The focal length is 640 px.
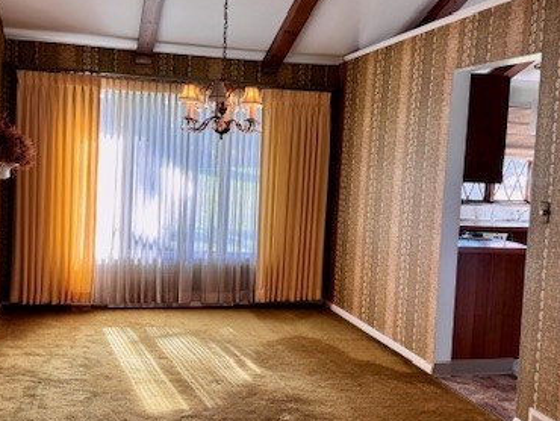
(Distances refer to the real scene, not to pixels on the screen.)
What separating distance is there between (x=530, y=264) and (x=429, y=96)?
5.16 feet

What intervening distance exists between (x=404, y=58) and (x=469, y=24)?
2.74 ft

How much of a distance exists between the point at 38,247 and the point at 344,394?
10.0 feet

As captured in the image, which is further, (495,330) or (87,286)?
(87,286)

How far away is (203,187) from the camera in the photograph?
593cm

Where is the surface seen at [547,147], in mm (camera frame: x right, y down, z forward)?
(1402, -331, 3460)

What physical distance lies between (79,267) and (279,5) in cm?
283

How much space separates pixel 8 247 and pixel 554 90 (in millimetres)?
4475

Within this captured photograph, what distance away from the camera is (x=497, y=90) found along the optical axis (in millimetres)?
4671

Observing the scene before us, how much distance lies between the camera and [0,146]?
4.27 meters

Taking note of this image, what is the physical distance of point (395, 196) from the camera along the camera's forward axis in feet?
16.5

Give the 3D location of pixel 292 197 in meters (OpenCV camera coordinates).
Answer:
(0.12, -0.12, 6.12)

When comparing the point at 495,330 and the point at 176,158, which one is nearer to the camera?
the point at 495,330

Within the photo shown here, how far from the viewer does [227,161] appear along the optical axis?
19.6 feet

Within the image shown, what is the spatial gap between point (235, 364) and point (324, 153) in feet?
8.15

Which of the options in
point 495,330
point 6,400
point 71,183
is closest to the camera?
point 6,400

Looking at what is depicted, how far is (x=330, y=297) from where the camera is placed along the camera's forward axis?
621cm

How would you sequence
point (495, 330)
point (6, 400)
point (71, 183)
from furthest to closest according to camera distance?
point (71, 183)
point (495, 330)
point (6, 400)

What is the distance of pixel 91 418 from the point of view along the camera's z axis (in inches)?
132

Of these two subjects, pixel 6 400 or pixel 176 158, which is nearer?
pixel 6 400

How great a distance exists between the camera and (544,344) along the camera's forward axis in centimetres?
344

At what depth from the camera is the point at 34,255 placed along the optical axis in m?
5.51

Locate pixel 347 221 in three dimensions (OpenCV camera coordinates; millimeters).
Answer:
(608, 103, 5892)
